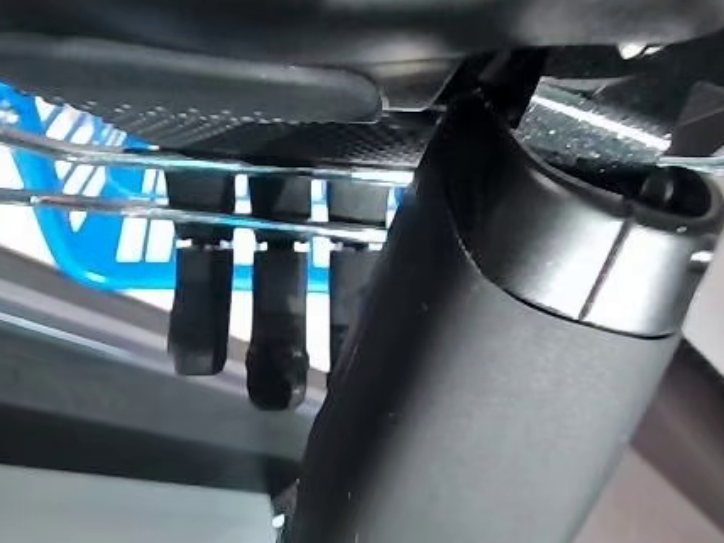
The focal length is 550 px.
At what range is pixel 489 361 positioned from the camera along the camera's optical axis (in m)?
0.075

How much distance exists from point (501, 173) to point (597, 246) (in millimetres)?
15

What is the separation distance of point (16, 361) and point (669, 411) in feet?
3.372

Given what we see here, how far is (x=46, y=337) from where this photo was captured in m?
0.678

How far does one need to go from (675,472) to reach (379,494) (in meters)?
1.045

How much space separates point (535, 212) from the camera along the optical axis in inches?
2.70

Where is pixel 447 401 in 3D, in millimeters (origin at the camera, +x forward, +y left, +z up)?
(77, -12, -18)

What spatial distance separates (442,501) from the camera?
83mm

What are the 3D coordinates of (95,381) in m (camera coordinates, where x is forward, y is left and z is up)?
(0.763, 0.382, -0.158)

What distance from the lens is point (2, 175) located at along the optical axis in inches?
24.86

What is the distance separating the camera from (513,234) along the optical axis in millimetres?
70

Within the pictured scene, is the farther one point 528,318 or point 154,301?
point 154,301

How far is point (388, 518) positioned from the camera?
0.275 feet

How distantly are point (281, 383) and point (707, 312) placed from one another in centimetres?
76.4

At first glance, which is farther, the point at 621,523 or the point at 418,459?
the point at 621,523

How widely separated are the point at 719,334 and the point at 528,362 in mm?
818

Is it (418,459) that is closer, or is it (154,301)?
(418,459)

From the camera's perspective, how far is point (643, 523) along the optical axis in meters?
0.937

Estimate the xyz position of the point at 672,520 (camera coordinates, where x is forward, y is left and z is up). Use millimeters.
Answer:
(917, -513, -413)

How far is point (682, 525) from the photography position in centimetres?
90.7

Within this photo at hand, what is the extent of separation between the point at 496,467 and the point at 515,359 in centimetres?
1.8
